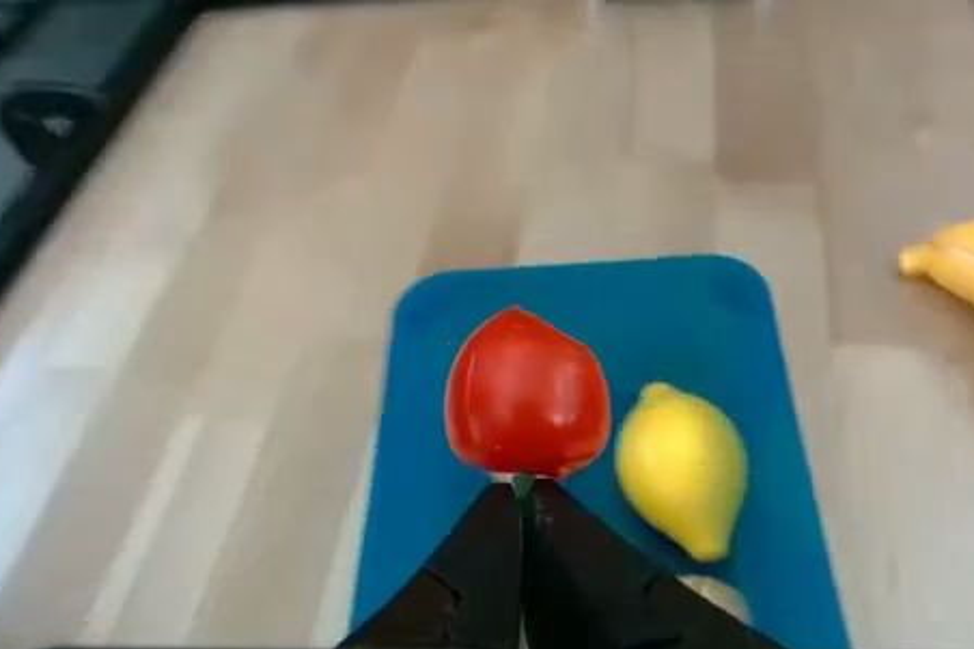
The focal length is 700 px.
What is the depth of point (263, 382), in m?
0.329
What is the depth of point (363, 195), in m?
0.395
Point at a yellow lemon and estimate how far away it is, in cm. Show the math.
Location: (677, 453)
Edges: (658, 529), (708, 403)
Size in the image = sqrt((708 - 658)^2 + (529 - 403)^2) = 136 px
Real size: about 4.6 cm
Distance = focal length * real size / size in the image = 700 * 4.6 / 136 = 23.7 cm
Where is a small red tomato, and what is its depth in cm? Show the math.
Location: (524, 387)
Edges: (526, 311), (526, 471)
Size in the image = 471 - 311 = 160 px
Real size: about 2.4 cm
Distance = focal length * real size / size in the image = 700 * 2.4 / 160 = 10.5 cm
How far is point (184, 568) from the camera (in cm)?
28.0
